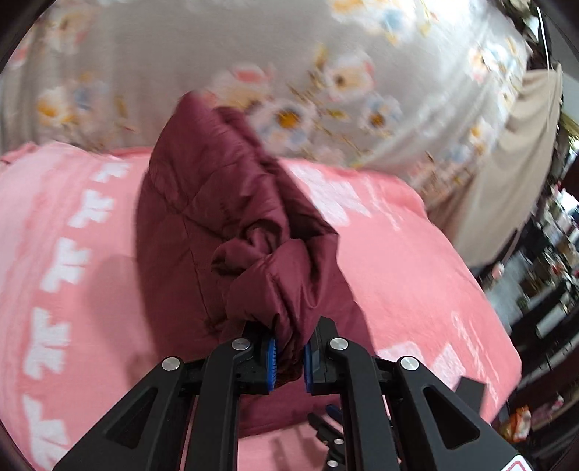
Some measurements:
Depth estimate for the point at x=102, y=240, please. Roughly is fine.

32 cm

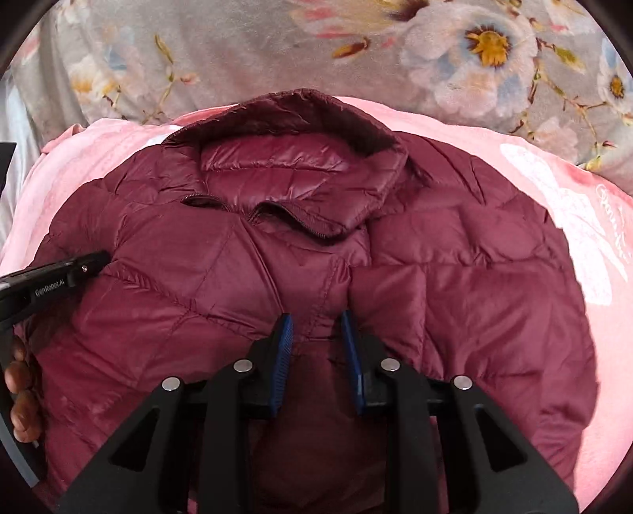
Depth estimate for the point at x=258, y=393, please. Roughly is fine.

6 cm

